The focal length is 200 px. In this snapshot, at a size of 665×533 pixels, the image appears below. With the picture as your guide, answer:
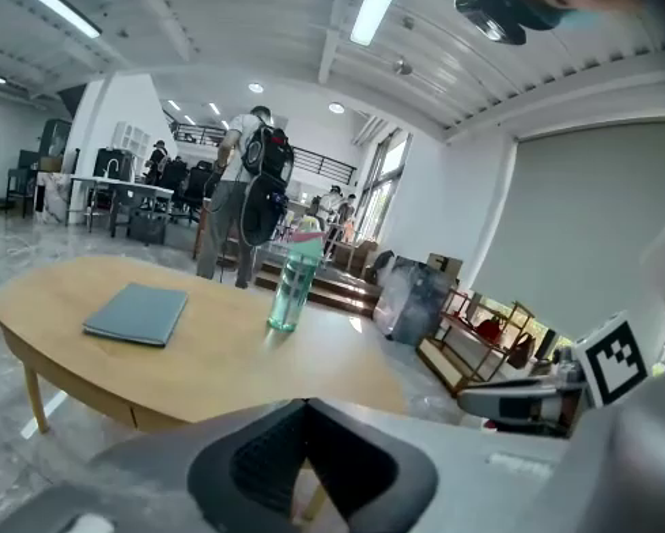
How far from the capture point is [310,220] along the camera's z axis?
432 millimetres

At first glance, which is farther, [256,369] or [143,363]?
[256,369]

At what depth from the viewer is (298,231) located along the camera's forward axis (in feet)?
1.41

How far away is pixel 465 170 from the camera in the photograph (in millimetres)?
2221

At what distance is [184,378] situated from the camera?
205mm

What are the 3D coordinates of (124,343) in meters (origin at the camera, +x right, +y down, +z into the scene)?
(-0.312, 0.109, 0.201)

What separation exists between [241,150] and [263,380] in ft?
4.50

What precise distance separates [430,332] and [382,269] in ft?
4.43

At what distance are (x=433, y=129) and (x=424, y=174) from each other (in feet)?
2.27

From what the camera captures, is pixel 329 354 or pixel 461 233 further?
pixel 461 233

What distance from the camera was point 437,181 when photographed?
107.88 inches

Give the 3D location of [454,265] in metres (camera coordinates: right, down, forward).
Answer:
(1.247, -0.031, 1.998)

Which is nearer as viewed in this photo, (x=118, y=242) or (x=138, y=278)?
(x=138, y=278)

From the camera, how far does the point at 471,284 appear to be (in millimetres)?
1871

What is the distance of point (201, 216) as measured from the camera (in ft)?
6.75

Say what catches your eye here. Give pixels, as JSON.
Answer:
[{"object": "drawer", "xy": [129, 415]}]

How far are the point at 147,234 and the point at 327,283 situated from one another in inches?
96.82

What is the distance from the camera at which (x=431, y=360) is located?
1606 millimetres
